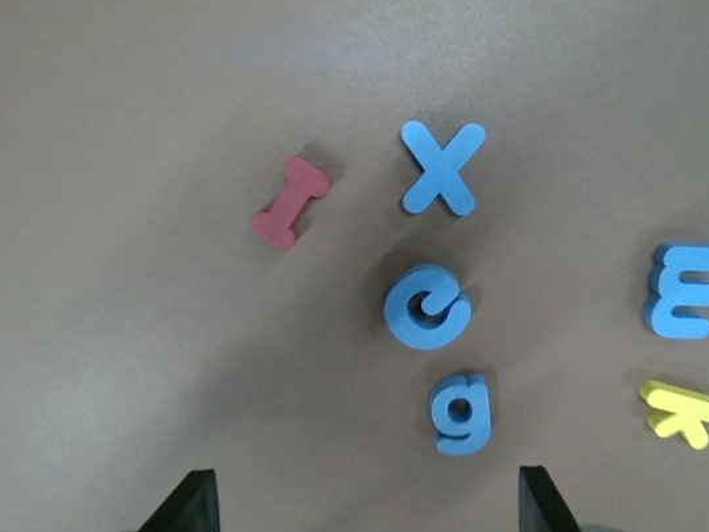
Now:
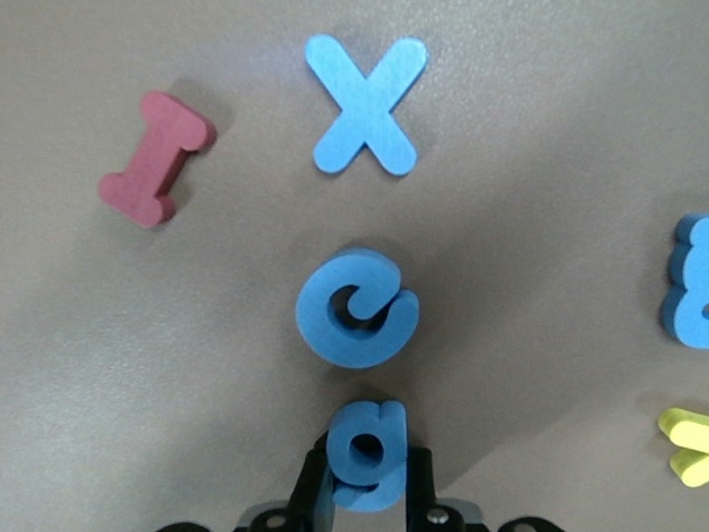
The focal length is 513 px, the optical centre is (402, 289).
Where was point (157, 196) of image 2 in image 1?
[291, 227]
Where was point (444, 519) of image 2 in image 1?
on the gripper
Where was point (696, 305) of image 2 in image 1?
[667, 307]
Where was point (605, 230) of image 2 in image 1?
[604, 253]
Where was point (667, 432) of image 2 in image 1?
[645, 397]
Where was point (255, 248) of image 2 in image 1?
[356, 263]
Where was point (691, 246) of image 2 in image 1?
[664, 266]
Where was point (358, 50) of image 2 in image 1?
[435, 129]
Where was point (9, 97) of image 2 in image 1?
[191, 157]
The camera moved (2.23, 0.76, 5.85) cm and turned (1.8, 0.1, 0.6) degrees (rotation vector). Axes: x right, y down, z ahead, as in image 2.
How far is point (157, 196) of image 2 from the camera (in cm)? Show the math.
Same point in image 1: (291, 227)
Lens distortion: small
Without the rotation = (291, 227) rotated by (-1.8, -0.1, -0.6) degrees = (290, 244)
Parallax in x = 290 - 157 = 133 px
Pixels from centre = 290 - 402 = -112 px
Depth = (focal length * move right - pixels from centre * move ahead) / parallax = (513 * 2.23 - (-112) * 5.85) / 133 = (1143.99 - (-655.2)) / 133 = 1799.19 / 133 = 13.5 cm
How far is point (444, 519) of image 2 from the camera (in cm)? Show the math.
Same point in image 1: it moves with the camera, so can't triangulate
Estimated depth: about 11.5 cm
